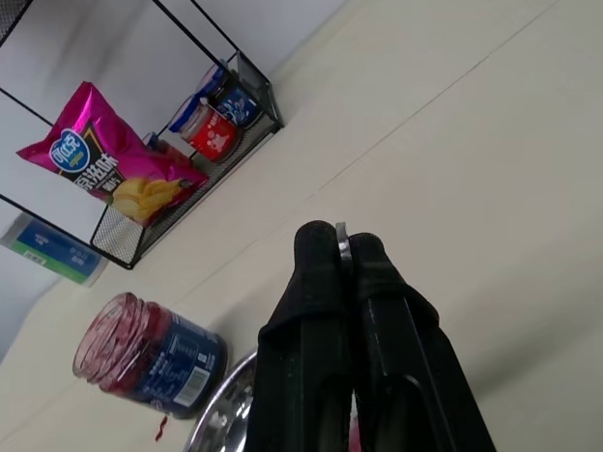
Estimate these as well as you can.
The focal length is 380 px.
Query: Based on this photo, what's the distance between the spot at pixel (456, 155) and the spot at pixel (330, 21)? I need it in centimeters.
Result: Approximately 41.2 centimeters.
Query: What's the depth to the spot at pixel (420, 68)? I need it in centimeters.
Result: Approximately 30.8 centimeters.
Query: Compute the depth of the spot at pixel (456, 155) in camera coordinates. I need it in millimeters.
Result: Approximately 225 millimeters.
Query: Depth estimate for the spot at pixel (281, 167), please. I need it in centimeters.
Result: Approximately 38.1 centimeters.
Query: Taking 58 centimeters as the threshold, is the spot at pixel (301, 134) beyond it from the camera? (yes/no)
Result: No.
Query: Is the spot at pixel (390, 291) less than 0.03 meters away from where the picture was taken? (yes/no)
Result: No.
